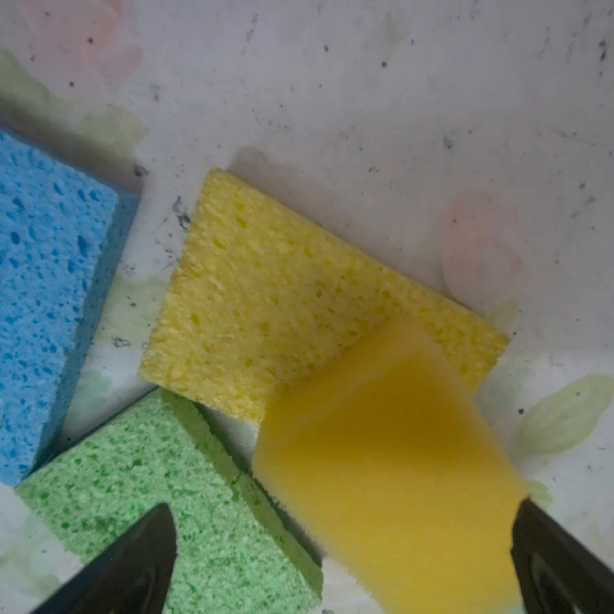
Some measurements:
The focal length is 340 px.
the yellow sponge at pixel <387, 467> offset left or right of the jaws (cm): 1.6 to the right
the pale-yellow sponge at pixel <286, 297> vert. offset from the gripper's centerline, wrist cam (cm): 4.1 up
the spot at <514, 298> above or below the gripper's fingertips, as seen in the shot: above
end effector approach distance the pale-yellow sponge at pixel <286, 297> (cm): 5.1
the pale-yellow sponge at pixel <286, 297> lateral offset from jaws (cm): 1.8 to the left
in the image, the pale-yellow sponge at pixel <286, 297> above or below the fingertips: above
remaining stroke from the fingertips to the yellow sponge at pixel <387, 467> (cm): 1.9
